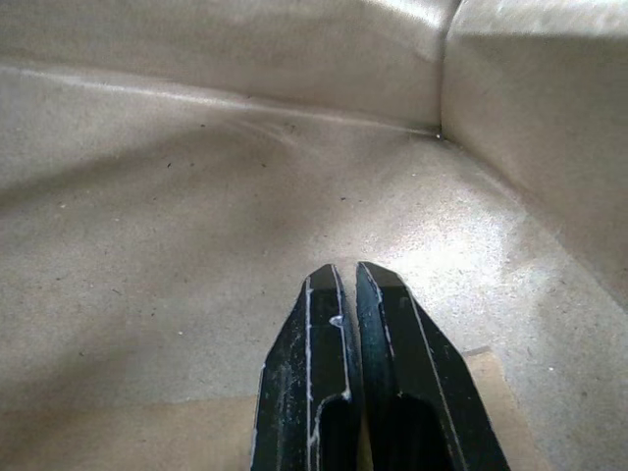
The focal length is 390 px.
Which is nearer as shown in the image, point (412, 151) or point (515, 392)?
point (515, 392)

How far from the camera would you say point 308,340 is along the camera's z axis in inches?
2.71

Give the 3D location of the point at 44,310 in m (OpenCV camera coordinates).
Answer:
(-0.069, 0.020, 0.100)

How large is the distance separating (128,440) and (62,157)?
0.080 meters

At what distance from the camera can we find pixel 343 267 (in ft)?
0.351

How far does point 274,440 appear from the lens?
2.30 inches

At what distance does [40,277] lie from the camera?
10.1 centimetres

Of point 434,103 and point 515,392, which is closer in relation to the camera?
point 515,392

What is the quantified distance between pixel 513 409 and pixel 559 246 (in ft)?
0.166

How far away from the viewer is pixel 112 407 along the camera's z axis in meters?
0.088

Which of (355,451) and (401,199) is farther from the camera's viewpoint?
(401,199)

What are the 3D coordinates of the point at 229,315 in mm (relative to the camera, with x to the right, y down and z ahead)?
(-19, 20, 95)

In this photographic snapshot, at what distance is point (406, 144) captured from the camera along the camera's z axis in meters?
0.132

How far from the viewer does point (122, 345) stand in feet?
0.295

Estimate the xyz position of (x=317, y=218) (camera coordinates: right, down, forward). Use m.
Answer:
(0.003, -0.005, 0.116)

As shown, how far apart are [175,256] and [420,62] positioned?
0.322 feet

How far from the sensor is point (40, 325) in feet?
0.324

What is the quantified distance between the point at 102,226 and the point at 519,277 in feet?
0.371

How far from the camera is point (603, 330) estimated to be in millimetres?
95

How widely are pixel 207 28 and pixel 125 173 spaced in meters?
0.047
